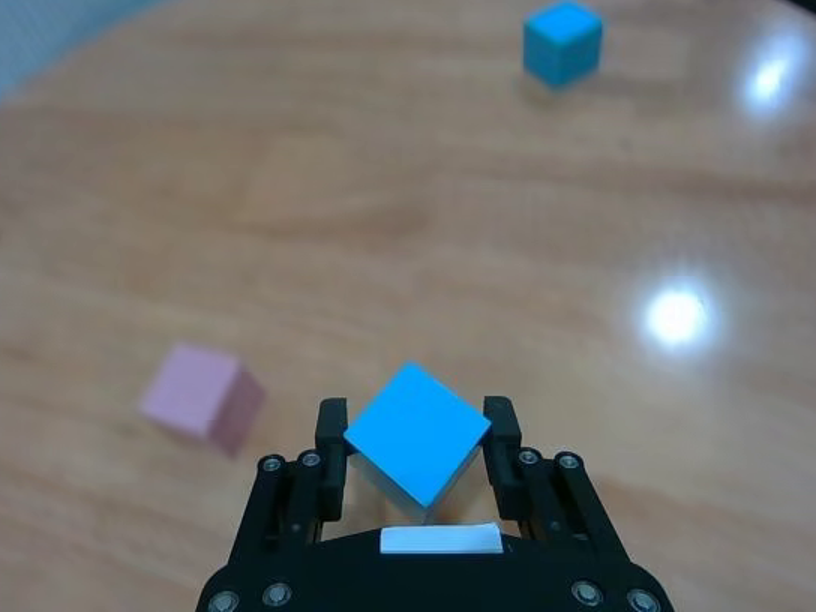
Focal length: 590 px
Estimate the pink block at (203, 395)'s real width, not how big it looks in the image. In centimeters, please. 4.0 centimeters.
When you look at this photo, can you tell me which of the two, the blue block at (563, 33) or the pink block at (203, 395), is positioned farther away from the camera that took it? The blue block.
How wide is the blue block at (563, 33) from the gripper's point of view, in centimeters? 4.0 centimeters.
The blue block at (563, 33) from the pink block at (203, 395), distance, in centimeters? 24.7 centimeters.
